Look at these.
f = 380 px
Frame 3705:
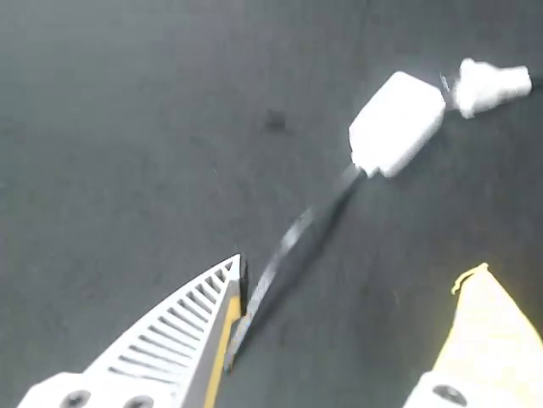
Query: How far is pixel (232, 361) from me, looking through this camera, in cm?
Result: 18.3 cm
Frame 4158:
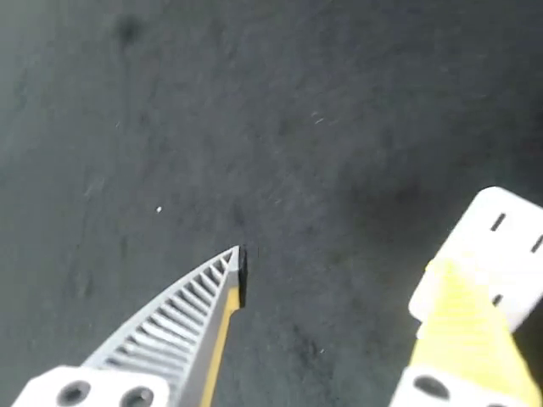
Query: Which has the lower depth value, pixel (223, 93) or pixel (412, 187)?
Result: Pixel (412, 187)
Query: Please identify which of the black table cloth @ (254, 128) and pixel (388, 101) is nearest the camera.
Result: Pixel (388, 101)
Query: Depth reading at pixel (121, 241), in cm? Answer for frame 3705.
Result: 22.3 cm
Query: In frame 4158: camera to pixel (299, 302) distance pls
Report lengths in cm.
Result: 16.9 cm
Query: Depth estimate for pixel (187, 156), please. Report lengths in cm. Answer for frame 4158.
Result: 19.7 cm
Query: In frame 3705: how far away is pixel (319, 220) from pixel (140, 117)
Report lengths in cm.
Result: 14.3 cm
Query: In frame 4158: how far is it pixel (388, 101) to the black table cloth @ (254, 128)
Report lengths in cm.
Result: 6.0 cm
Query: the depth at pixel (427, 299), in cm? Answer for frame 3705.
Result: 18.2 cm
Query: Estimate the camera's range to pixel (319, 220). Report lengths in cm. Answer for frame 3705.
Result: 20.8 cm
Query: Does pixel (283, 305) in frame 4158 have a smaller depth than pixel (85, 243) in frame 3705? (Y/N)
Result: Y
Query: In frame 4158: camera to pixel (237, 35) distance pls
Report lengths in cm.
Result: 18.6 cm
